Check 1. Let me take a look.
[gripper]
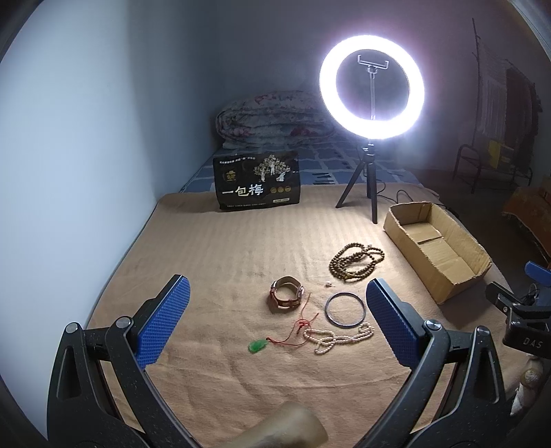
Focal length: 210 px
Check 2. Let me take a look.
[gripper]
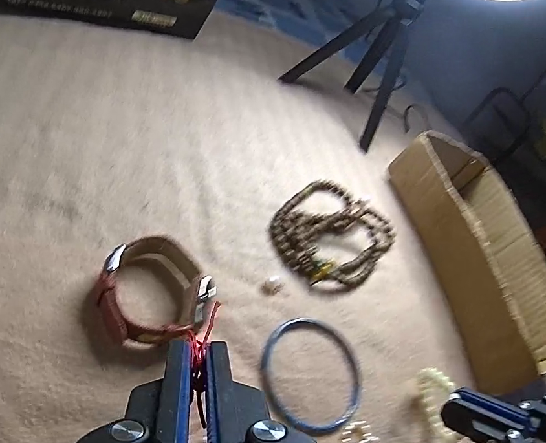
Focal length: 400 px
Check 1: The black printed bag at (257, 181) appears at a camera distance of 22.0 inches.
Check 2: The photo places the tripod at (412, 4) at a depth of 14.1 inches.
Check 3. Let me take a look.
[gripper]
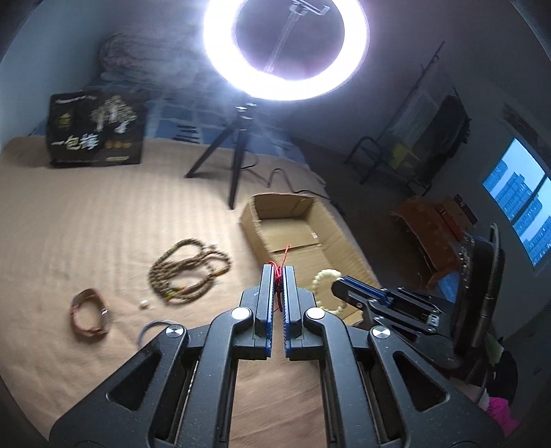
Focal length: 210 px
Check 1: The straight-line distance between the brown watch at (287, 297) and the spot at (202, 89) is 43.0 inches.
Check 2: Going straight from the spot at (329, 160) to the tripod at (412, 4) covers 7.9 inches.
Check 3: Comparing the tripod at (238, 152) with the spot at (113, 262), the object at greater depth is the tripod at (238, 152).
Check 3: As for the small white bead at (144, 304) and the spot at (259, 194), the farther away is the spot at (259, 194).
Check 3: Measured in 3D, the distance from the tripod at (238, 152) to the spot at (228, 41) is 7.9 inches.
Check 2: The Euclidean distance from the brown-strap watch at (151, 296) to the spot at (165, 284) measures 0.5 inches.
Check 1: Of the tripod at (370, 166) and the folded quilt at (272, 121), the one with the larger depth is the folded quilt.
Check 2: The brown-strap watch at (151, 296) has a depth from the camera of 7.7 inches.
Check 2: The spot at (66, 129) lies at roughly 9.2 inches from the camera.
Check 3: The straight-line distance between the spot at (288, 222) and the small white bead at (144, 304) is 12.1 inches.
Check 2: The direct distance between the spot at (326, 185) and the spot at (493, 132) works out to 81.2 inches.
